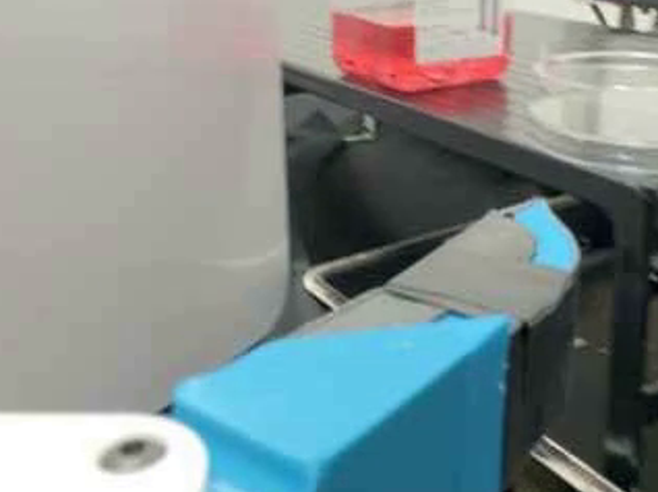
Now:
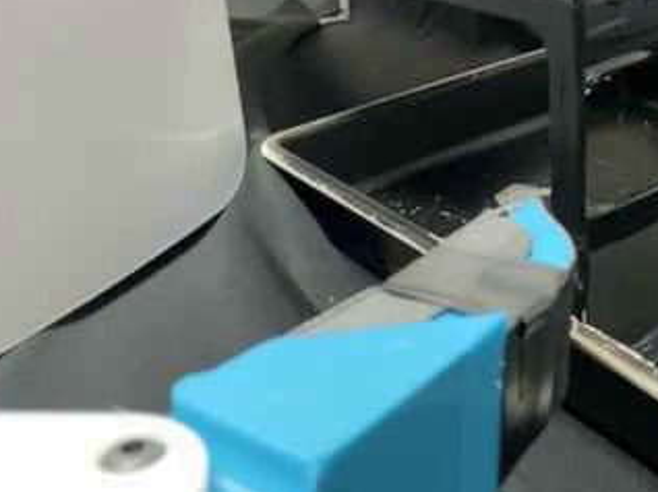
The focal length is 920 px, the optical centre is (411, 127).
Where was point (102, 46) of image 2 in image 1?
[170, 179]
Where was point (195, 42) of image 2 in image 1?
[252, 175]
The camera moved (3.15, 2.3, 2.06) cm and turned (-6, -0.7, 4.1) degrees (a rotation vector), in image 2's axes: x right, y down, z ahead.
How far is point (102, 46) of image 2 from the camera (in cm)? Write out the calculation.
Same point in image 1: (170, 179)
Lens distortion: small
Without the rotation = (170, 179) rotated by (6, 0.7, -4.1) degrees = (183, 99)
Disparity in x = 183 - 102 = 81 px
Pixels from centre = 183 - 411 = -228 px
Depth = (focal length × move right - pixels from centre × move ahead) / disparity = (920 × 3.15 - (-228) × 2.06) / 81 = (2898 - (-469.68)) / 81 = 3367.68 / 81 = 41.6 cm
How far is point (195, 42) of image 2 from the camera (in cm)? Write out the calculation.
Same point in image 1: (252, 175)
Lens distortion: small
Without the rotation = (252, 175) rotated by (6, 0.7, -4.1) degrees = (264, 89)
Disparity in x = 264 - 195 = 69 px
Pixels from centre = 264 - 411 = -147 px
Depth = (focal length × move right - pixels from centre × move ahead) / disparity = (920 × 3.15 - (-147) × 2.06) / 69 = (2898 - (-302.82)) / 69 = 3200.82 / 69 = 46.4 cm
